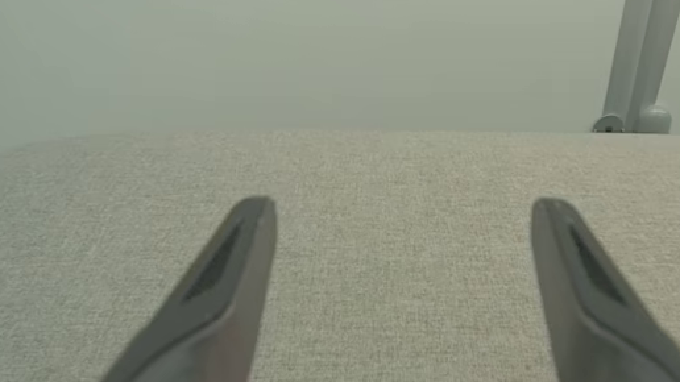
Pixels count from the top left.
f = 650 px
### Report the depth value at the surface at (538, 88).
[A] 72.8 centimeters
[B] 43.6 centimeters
[A]

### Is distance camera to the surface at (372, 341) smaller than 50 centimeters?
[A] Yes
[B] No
[A]

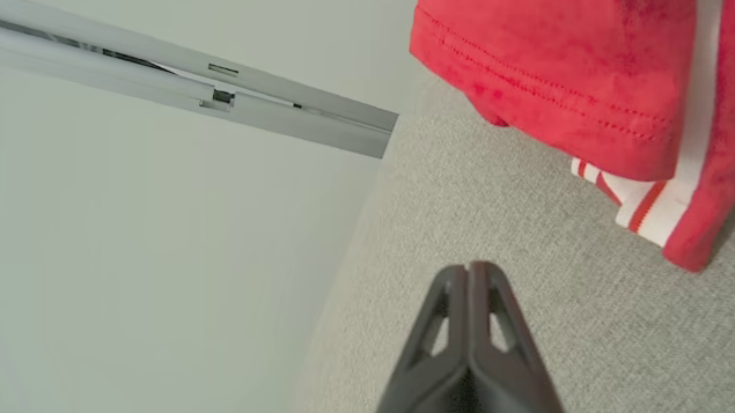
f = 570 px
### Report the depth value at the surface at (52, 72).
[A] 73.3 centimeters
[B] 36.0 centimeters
[A]

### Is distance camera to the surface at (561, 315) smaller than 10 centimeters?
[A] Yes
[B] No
[B]

